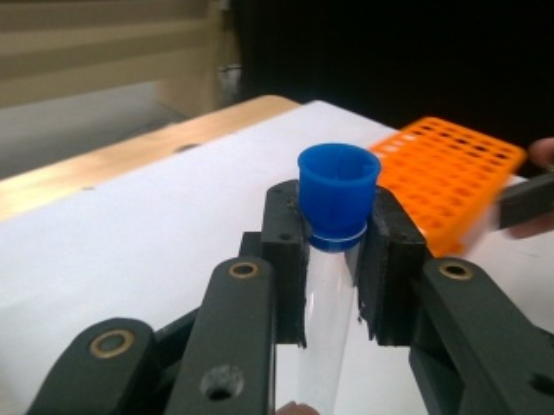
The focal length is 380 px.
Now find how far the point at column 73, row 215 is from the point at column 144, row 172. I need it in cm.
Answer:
About 9 centimeters, straight-line.
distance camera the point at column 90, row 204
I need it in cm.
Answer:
Maybe 36 centimeters.
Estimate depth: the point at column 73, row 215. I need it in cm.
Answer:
Maybe 35 centimeters.
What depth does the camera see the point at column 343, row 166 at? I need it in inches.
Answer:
Approximately 4 inches.
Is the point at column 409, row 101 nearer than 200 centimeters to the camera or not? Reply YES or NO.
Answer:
YES
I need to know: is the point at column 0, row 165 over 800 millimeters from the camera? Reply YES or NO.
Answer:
YES
